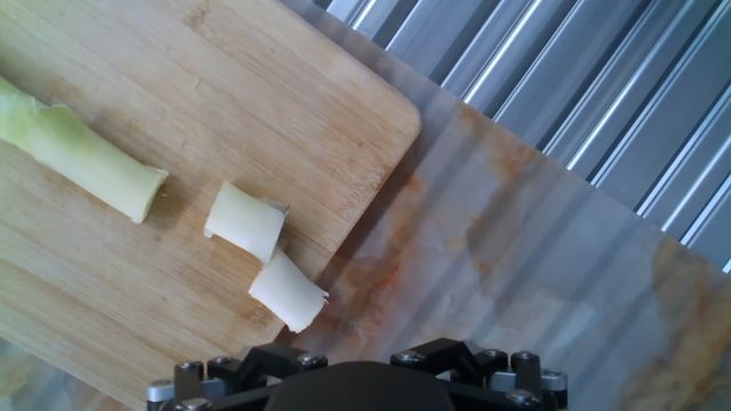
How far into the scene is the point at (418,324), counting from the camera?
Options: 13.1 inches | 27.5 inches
13.1 inches
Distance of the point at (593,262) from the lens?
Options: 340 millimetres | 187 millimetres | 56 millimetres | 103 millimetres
340 millimetres
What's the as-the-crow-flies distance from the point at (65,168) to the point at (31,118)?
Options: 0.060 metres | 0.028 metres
0.028 metres
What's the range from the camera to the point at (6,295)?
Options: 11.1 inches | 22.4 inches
11.1 inches
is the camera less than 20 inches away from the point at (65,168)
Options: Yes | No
Yes
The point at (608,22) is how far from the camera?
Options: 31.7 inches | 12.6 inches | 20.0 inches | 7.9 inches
12.6 inches
